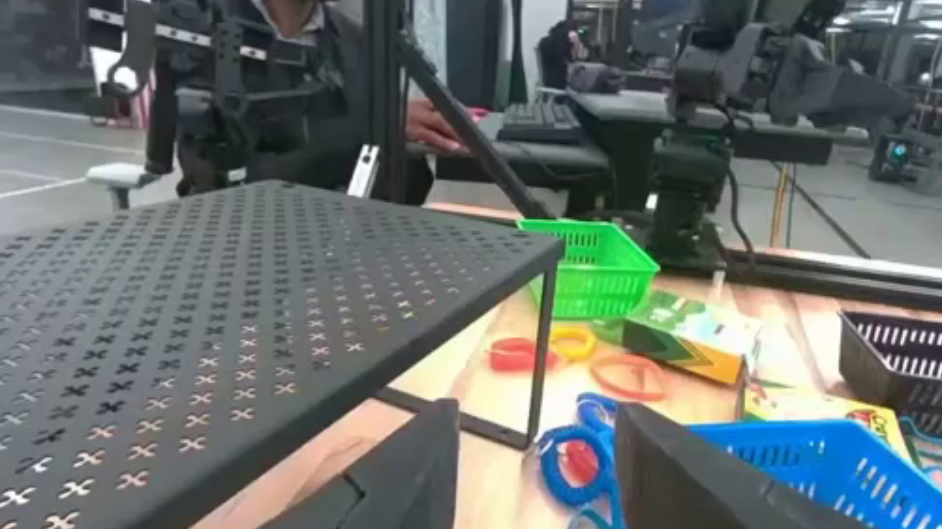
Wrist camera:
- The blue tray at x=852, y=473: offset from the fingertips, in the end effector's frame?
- Right 185 mm / down 137 mm / forward 181 mm.
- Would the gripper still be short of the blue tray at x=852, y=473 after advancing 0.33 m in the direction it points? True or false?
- False.
